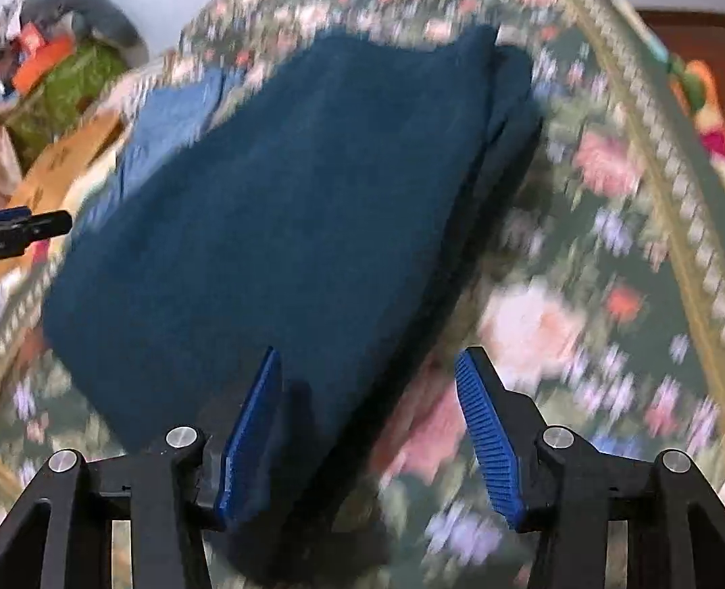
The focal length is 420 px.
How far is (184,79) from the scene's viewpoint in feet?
1.977

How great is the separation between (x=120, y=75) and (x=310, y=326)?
188.5cm

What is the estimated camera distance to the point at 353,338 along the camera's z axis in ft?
0.464

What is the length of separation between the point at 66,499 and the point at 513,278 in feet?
0.670

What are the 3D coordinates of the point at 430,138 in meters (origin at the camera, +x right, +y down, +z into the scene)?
(0.032, -0.072, 0.182)

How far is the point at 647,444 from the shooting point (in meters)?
0.139

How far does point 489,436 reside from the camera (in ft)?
0.282

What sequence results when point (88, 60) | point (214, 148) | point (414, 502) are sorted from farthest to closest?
1. point (88, 60)
2. point (214, 148)
3. point (414, 502)

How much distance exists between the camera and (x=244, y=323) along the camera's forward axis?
0.507ft

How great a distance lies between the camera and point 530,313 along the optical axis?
193 millimetres

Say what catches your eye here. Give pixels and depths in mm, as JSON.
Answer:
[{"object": "dark teal pants", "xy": [296, 213], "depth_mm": 174}]

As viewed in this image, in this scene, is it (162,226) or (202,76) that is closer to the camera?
(162,226)

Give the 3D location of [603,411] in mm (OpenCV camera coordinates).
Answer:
(104, 53, 154)

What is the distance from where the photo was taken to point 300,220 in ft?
0.565

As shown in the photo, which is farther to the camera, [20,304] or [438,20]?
[20,304]

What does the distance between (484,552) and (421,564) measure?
0.076 feet

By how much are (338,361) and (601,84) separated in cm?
31.5

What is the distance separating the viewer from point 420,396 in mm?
168
